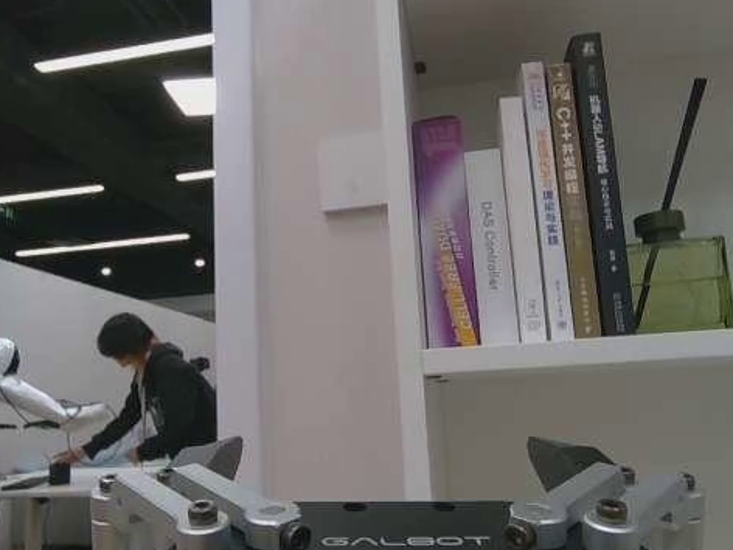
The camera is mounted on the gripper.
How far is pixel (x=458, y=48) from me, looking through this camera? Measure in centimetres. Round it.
roughly 65 cm

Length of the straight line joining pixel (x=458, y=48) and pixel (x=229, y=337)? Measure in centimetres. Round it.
roughly 41 cm

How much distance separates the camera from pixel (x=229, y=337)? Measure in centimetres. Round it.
roughly 72 cm

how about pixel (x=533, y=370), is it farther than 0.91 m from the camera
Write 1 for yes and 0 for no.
0

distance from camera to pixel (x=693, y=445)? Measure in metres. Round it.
roughly 0.61 m

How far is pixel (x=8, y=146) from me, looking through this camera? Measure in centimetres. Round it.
roughly 582 cm

